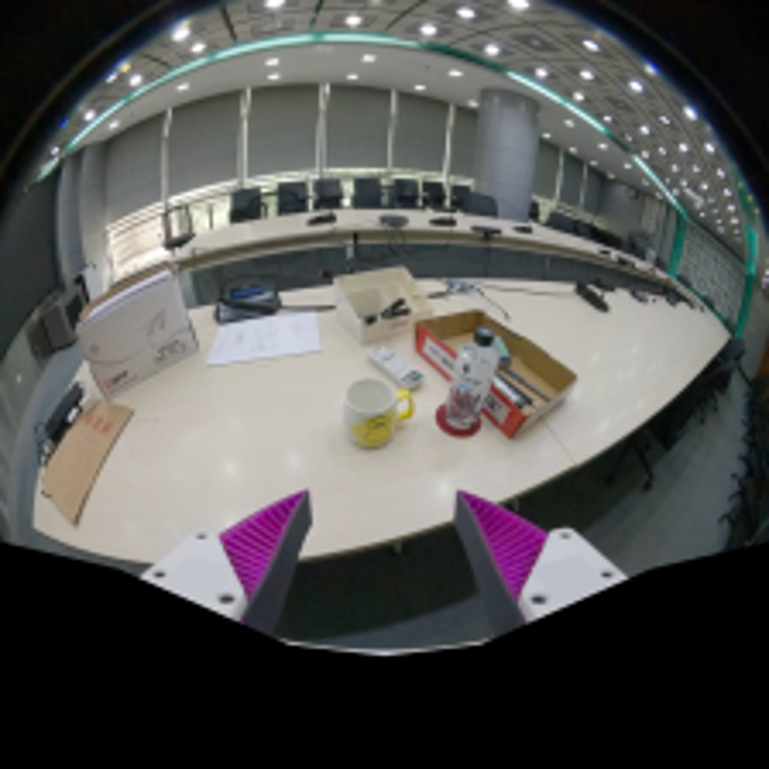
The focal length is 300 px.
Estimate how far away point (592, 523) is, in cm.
117.4
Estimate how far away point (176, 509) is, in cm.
36.1
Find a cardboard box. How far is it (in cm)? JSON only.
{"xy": [437, 341], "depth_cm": 63.8}
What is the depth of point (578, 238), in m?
2.989
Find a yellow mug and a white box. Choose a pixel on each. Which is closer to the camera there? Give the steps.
Yellow mug: pixel (372, 427), depth ≈ 46.2 cm
White box: pixel (362, 293), depth ≈ 75.3 cm
Depths: 46.2 < 75.3
Answer: yellow mug
